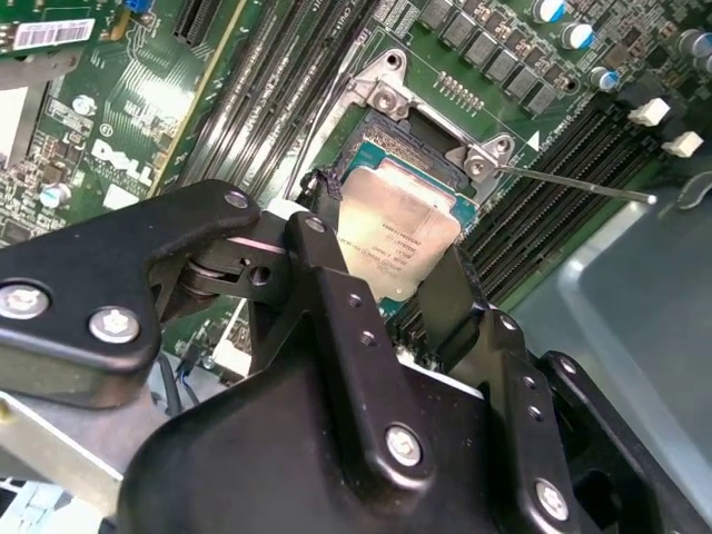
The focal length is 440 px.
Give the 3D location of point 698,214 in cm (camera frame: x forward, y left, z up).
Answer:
(16.8, -13.2, 1.9)

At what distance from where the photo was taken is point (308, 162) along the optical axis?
18.6 cm

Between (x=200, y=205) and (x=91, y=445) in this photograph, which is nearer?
(x=91, y=445)

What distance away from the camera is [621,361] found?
0.536ft

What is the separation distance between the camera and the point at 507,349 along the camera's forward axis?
11.1cm

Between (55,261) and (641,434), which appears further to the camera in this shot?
(641,434)

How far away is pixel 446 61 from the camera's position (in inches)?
6.55

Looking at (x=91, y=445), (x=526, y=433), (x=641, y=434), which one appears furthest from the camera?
(x=641, y=434)

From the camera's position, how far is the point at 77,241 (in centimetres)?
7.2

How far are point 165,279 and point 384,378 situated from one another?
0.048m

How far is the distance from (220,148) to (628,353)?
17.8 cm

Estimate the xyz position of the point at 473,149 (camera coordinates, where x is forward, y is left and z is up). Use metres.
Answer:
(0.178, -0.048, 0.046)

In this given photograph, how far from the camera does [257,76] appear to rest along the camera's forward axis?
16.8cm

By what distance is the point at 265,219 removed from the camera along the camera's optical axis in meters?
0.116

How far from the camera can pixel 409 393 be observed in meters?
0.073

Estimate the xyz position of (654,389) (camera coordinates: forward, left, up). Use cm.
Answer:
(14.7, -10.2, -4.3)

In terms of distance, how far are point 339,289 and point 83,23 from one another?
0.119 meters

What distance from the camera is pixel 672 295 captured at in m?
0.161

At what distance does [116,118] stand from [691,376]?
0.759 ft

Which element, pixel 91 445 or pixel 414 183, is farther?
pixel 414 183

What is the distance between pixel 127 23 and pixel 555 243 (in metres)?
0.198

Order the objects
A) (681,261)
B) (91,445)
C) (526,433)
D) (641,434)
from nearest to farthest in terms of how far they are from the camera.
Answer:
(91,445)
(526,433)
(641,434)
(681,261)

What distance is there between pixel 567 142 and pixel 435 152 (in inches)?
2.09
